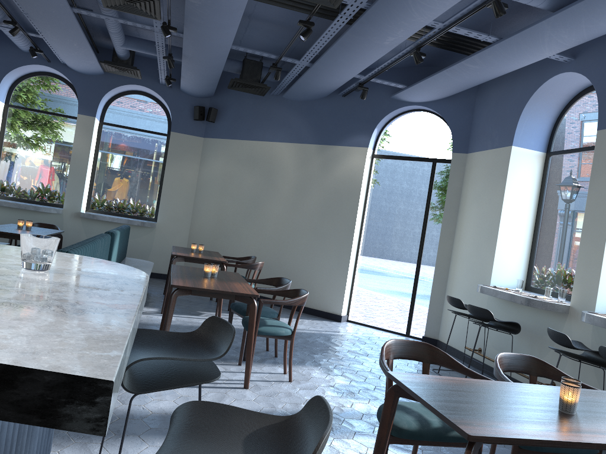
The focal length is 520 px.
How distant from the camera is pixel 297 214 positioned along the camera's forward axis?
849 cm

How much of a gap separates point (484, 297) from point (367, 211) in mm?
2417

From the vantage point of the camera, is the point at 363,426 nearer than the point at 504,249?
Yes

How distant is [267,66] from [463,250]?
4440 millimetres

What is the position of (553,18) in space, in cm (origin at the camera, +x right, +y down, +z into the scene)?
(214, -179, 449)

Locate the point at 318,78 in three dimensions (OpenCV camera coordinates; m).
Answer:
(0.21, -2.04, 7.20)

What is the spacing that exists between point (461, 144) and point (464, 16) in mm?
2679

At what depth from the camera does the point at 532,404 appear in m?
2.24

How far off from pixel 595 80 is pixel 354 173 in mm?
3619

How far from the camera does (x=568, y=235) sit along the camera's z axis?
581 cm

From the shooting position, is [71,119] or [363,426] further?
[71,119]

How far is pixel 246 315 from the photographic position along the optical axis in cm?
482

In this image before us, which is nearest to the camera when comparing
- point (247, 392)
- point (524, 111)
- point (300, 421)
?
point (300, 421)

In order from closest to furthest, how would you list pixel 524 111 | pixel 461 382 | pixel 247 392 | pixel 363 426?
pixel 461 382, pixel 363 426, pixel 247 392, pixel 524 111

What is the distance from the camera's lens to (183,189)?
31.5 ft

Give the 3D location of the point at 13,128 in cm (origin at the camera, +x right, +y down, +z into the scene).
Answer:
(-516, -175, 934)

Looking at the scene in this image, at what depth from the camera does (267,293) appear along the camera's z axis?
4848 mm

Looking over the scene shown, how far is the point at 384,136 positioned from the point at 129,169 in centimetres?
485

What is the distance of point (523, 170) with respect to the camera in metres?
6.28

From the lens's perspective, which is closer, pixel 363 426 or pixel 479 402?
pixel 479 402

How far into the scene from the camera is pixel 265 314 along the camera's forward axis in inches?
201

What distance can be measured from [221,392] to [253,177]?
541 centimetres

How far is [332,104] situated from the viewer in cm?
831
